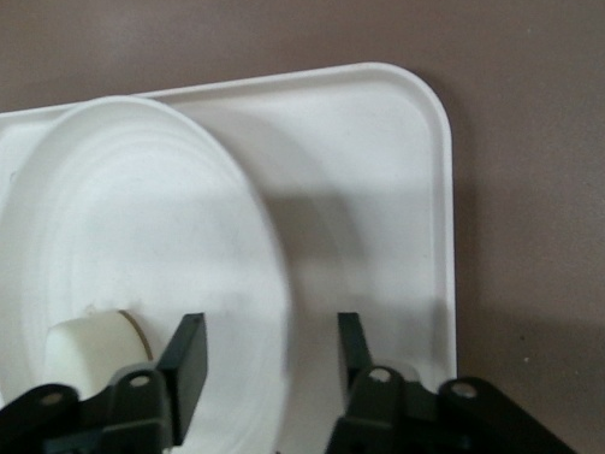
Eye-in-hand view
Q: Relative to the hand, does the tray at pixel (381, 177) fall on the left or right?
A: right
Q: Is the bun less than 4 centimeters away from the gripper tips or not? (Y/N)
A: N
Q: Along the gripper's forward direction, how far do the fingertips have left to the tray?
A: about 3.5 centimeters
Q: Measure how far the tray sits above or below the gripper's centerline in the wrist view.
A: up 5.2 centimeters
